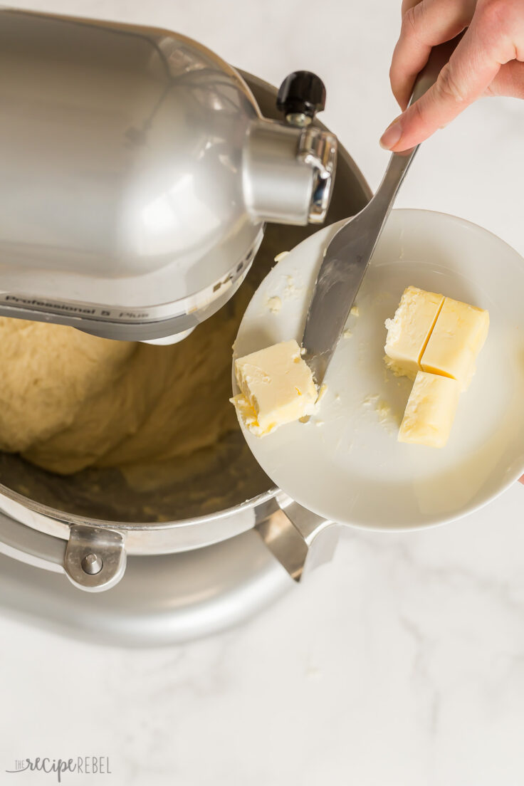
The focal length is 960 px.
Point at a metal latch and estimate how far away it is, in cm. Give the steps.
Position in the image: (94, 557)
Endpoints: (85, 525), (102, 589)
Apparent span = sqrt((102 - 85)^2 + (589 - 525)^2) = 66 px
Real span: about 3.8 cm
Distance = focal length * real span / apparent span = 960 * 3.8 / 66 = 55.3 cm
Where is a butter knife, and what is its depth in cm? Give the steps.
Position in the image: (359, 243)
Endpoints: (310, 367), (453, 38)
Apparent span = sqrt((453 - 310)^2 + (367 - 38)^2) = 359 px
Real span: about 20.5 cm
Distance = focal length * real span / apparent span = 960 * 20.5 / 359 = 54.8 cm
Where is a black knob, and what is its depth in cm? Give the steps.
Position in the image: (301, 97)
Endpoints: (293, 123), (310, 70)
Apparent span = sqrt((310 - 293)^2 + (123 - 70)^2) = 56 px
Real span: about 2.5 cm
Distance = focal length * real span / apparent span = 960 * 2.5 / 56 = 42.9 cm
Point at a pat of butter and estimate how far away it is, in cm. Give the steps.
Position in the image: (273, 387)
Endpoints: (253, 433), (294, 340)
Apparent span = sqrt((294 - 253)^2 + (433 - 340)^2) = 102 px
Real span: about 5.5 cm
Distance = focal length * real span / apparent span = 960 * 5.5 / 102 = 51.8 cm
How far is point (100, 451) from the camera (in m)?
0.694
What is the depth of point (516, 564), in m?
0.682
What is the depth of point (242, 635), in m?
0.672
